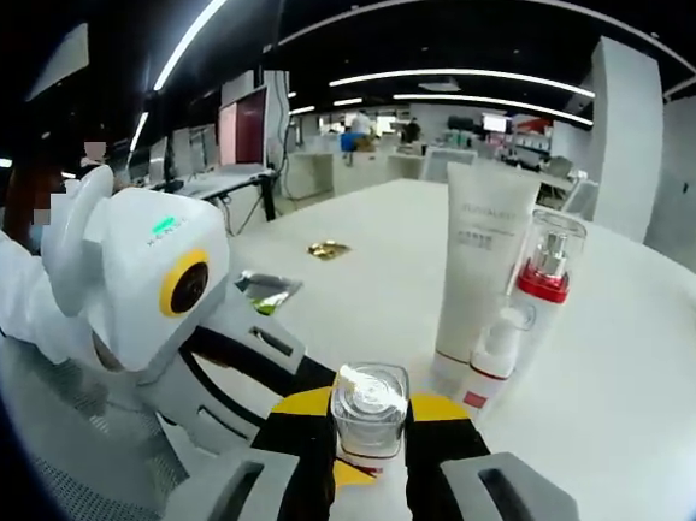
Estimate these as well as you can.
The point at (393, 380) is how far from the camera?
approximately 9.0 cm
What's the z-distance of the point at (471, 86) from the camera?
approximately 369.0 cm
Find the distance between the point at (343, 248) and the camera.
approximately 48.1 cm
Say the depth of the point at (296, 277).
approximately 39.8 cm
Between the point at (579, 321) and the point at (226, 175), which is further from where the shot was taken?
the point at (226, 175)
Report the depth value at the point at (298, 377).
approximately 12.8 cm
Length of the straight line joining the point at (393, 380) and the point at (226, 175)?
approximately 80.2 cm
